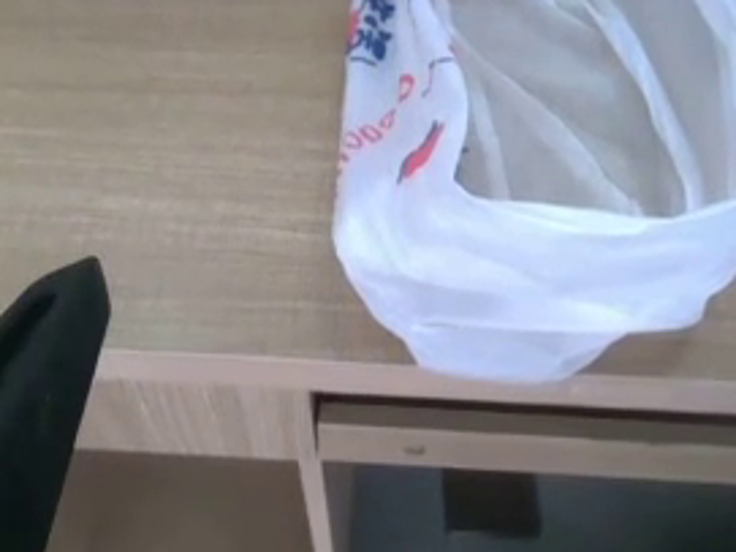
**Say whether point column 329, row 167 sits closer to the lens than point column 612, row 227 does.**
No.

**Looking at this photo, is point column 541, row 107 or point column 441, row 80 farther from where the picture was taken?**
point column 541, row 107

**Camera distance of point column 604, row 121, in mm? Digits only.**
443

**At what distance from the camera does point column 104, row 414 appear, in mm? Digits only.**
462

